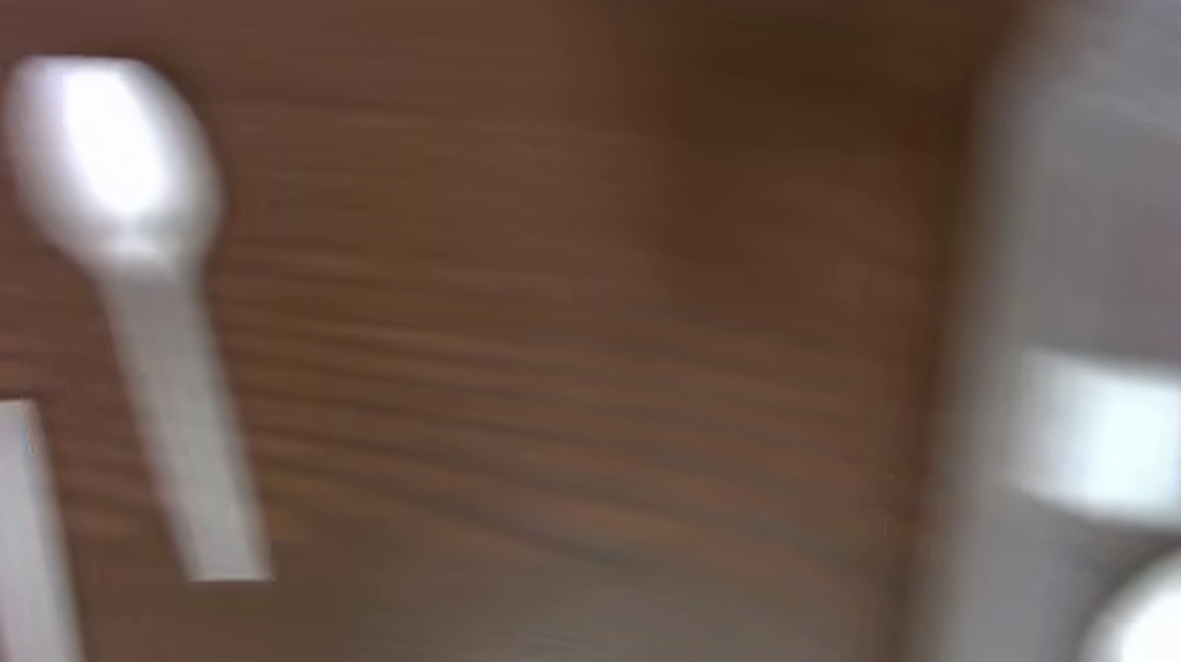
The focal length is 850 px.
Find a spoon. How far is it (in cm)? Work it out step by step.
Position in the image: (118, 181)
Opposite edges: (79, 59), (241, 579)
Span in the image = sqrt((241 - 79)^2 + (579 - 59)^2) = 545 px
Physical span: about 18.0 cm
Distance from the camera = focal length * physical span / span in the image = 850 * 18.0 / 545 = 28.1 cm
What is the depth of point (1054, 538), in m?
0.271
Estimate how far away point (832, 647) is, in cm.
27.4
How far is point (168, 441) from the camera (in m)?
0.277
